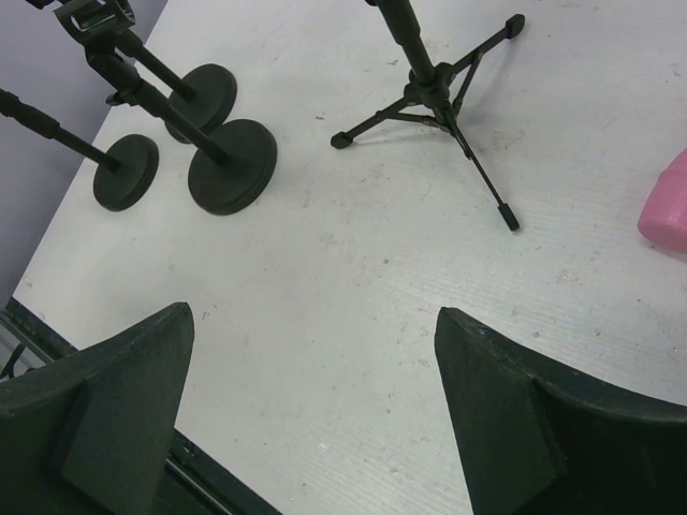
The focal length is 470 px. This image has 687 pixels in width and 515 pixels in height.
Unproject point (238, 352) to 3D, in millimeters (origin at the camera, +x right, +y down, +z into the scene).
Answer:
(-100, 91, 442)

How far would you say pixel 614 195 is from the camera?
0.341m

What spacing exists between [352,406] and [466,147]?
0.733 feet

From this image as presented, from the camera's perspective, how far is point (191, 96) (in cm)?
57.0

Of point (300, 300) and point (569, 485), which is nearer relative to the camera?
point (569, 485)

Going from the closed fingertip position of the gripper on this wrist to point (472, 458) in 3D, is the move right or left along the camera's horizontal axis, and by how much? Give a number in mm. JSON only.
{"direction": "right", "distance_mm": 41}

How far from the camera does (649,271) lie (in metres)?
0.315

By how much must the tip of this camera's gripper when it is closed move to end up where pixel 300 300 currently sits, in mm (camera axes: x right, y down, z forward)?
(-31, 22, 281)

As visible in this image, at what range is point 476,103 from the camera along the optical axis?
0.416 m

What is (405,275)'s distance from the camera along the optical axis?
0.392 metres

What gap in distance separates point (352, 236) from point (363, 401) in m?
0.145

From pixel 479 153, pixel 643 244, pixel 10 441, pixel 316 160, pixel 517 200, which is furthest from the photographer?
pixel 316 160

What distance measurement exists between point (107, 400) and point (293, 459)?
1.067 ft

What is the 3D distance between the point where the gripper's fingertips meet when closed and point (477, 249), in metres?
0.252

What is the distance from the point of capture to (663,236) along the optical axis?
29.6cm

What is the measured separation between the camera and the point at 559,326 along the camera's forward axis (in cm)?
32.9

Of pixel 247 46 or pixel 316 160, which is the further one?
pixel 247 46

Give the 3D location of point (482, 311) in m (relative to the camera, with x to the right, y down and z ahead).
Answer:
(0.104, 0.041, 0.355)

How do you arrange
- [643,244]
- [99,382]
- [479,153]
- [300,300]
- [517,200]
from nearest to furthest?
[99,382] < [643,244] < [517,200] < [479,153] < [300,300]

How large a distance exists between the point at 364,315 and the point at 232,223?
192 millimetres

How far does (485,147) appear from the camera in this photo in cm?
39.8

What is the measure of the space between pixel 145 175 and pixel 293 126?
0.215 meters

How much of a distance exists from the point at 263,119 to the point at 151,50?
301mm

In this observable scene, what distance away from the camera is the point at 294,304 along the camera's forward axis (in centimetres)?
43.1

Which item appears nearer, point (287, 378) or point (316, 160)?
point (287, 378)

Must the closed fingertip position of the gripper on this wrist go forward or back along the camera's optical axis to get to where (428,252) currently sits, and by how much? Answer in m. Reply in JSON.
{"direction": "forward", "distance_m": 0.241}

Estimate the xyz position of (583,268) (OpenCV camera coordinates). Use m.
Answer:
(0.168, 0.008, 0.334)
